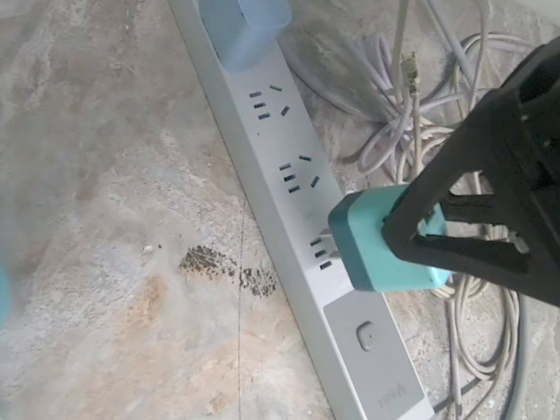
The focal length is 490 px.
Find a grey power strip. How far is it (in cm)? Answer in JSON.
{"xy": [369, 377], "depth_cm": 25.4}
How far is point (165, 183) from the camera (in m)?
0.27
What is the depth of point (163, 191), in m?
0.27
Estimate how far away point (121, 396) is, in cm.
23.1
